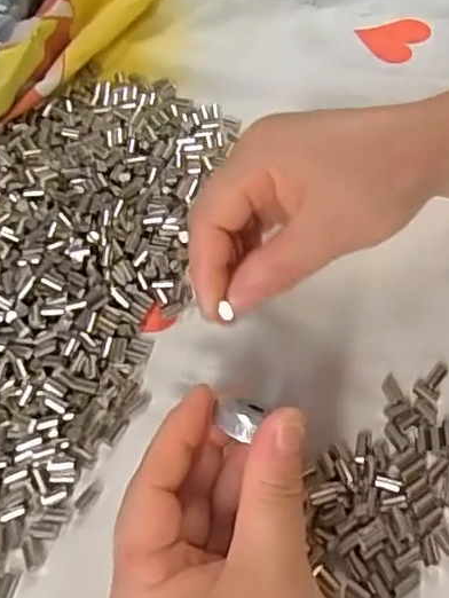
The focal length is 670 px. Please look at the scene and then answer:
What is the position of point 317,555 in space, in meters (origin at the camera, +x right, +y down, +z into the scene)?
(0.037, 0.096, 0.280)

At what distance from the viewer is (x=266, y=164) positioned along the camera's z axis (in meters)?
0.254

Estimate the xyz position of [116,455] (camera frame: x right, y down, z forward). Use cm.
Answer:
(-4.6, 6.5, 31.6)

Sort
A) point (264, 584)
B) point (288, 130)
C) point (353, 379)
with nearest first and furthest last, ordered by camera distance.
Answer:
point (264, 584), point (288, 130), point (353, 379)

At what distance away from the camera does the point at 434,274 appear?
327 millimetres

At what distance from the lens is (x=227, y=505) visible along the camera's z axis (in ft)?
0.880

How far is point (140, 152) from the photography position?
0.381m

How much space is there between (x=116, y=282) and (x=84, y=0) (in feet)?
0.629

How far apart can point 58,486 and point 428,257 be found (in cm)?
19.7

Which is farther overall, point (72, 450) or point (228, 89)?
point (228, 89)

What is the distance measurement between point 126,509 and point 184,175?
191 millimetres

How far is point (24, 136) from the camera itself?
1.283ft

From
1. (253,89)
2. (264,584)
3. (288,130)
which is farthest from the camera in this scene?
(253,89)

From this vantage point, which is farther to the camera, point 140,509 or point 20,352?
point 20,352

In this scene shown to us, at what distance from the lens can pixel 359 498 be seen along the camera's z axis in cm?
28.6

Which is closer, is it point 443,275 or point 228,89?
point 443,275

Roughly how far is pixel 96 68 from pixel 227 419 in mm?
276

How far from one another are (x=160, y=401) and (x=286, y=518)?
10.7 centimetres

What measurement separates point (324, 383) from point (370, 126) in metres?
0.118

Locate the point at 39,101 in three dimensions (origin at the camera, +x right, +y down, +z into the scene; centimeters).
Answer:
(-11.0, -11.8, 39.6)

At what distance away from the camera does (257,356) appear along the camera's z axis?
321 millimetres

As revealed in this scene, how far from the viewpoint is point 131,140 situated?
0.386 meters

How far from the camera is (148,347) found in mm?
336
